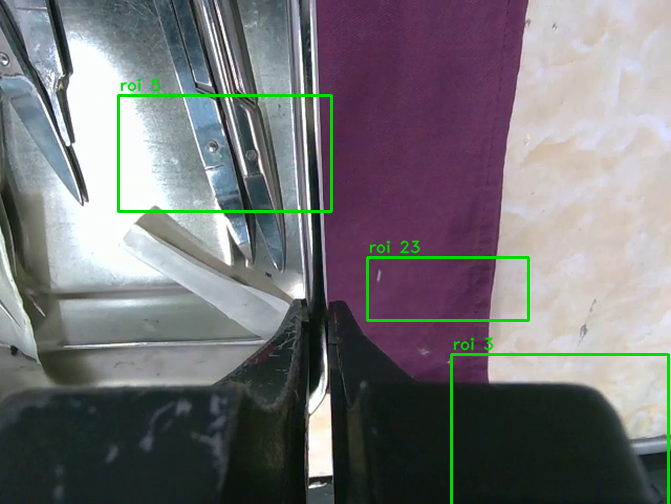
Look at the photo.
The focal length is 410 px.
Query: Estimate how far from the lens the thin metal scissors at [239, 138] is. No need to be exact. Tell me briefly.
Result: I'd say 14 cm.
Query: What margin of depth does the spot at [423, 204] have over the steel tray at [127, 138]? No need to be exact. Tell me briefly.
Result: Roughly 2 cm.
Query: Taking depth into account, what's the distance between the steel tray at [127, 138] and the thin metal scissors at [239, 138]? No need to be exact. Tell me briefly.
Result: Roughly 4 cm in a straight line.
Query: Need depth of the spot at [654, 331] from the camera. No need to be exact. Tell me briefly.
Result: Depth: 21 cm.
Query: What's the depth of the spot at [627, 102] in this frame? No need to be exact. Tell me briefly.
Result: 16 cm or so.
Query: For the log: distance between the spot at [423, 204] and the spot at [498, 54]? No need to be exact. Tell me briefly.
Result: Close to 6 cm.
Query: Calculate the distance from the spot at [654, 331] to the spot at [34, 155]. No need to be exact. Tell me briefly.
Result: Best guess: 29 cm.
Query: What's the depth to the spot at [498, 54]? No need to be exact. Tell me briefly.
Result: Roughly 14 cm.
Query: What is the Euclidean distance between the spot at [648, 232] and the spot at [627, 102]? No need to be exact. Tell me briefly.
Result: Around 6 cm.
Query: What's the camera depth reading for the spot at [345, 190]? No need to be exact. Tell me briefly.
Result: Close to 16 cm.
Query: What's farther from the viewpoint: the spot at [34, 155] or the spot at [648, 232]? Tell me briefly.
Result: That's the spot at [648, 232].
